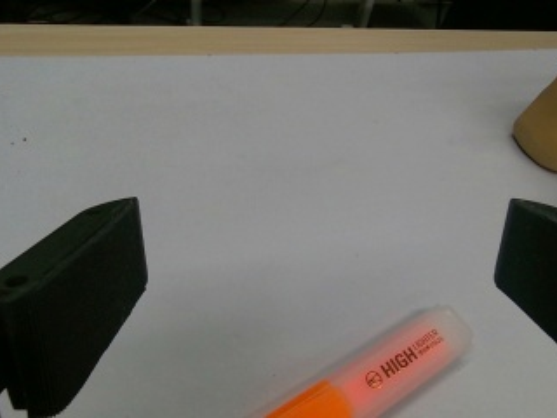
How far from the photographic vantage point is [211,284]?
0.199 metres

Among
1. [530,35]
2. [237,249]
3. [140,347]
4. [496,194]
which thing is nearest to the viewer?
[140,347]

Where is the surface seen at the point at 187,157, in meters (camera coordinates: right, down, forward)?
(-0.060, -0.034, 0.255)

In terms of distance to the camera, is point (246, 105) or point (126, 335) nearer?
point (126, 335)

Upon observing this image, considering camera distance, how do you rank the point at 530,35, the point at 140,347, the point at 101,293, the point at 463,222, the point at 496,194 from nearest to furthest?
the point at 101,293, the point at 140,347, the point at 463,222, the point at 496,194, the point at 530,35

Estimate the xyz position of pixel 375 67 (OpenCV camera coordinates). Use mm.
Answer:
(95, -140, 368)

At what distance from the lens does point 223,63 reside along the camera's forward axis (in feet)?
1.092

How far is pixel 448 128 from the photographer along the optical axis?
321mm

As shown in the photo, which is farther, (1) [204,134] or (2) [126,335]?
(1) [204,134]

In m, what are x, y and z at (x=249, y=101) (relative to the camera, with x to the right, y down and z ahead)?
(-0.023, -0.086, 0.303)

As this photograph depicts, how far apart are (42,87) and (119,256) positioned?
25.8 cm

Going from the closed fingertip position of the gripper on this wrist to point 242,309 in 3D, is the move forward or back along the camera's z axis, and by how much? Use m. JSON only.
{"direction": "forward", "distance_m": 0.080}

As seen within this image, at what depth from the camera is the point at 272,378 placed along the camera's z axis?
0.173m

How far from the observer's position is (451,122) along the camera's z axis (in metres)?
0.326

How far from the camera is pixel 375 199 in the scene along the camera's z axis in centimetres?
25.5

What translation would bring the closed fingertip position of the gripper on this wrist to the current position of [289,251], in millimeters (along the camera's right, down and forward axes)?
(-8, 17, 106)

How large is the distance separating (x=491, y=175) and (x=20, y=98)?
35.0 centimetres

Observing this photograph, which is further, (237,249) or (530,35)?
(530,35)

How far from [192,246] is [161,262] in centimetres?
1.9

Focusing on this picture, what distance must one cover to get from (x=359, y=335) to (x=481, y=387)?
0.212 ft

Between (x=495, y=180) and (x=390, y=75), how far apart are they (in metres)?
0.145

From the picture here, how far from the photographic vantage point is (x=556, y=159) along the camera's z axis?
0.292m

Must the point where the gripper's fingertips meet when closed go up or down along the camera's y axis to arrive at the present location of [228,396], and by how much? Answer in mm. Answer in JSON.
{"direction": "down", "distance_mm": 75}

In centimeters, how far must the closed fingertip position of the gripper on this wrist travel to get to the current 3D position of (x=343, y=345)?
9.7

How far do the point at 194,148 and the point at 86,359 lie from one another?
0.665ft

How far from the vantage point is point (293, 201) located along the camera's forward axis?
0.244 m

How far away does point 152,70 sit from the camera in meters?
0.310
